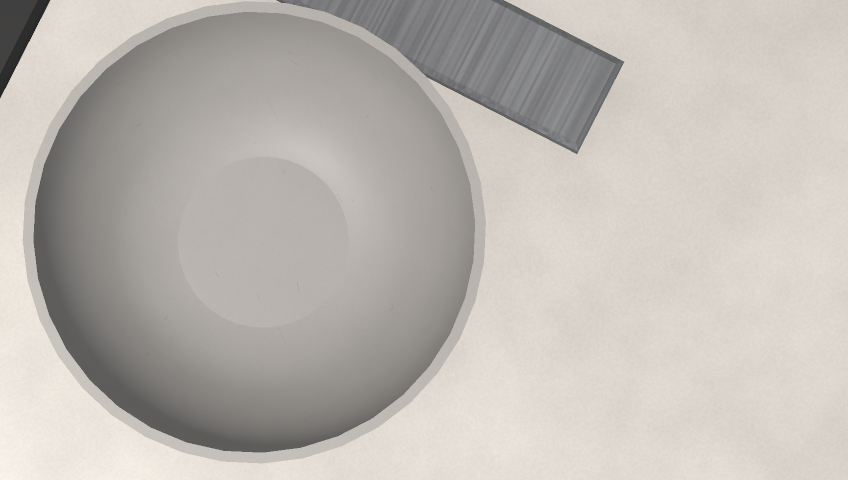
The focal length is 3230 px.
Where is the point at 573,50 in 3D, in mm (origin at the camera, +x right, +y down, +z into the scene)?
(44, -56, 952)

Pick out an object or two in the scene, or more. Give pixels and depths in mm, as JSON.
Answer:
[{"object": "bowl", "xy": [254, 232], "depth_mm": 957}]

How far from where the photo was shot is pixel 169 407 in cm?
92.9

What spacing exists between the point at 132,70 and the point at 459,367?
0.132 metres

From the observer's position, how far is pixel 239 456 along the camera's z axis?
35.60 inches

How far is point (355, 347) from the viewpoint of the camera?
3.110 ft

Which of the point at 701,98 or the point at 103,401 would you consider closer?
the point at 103,401

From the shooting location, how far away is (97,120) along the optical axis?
93.1 centimetres

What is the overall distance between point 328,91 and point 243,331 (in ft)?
0.247

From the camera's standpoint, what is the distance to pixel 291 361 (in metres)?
0.952

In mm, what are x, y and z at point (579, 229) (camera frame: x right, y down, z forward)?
(46, -3, 961)

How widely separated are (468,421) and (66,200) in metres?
0.136

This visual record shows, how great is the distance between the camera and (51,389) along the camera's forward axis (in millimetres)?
959

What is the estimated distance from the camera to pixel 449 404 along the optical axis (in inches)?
37.71

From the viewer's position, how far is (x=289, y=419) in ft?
3.059

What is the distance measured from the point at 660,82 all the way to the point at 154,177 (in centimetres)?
15.3
